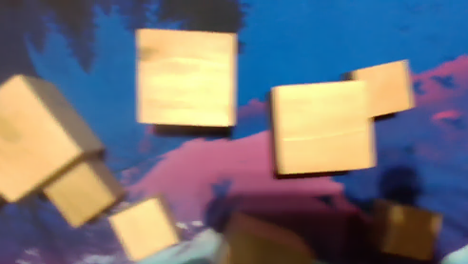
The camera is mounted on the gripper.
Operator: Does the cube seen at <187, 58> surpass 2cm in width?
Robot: yes
